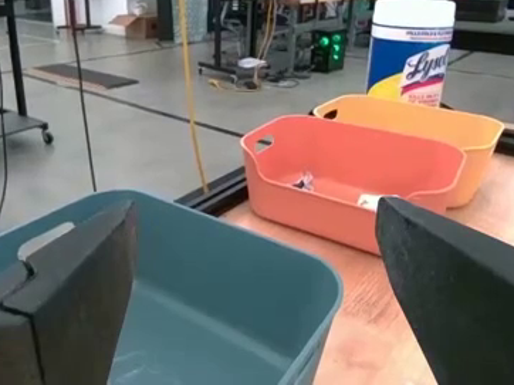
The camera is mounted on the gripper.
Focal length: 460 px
In the end effector's own frame, reaching the teal bin at [178, 286] takes a move of 3.6 cm left, 16.9 cm down and 18.7 cm forward.
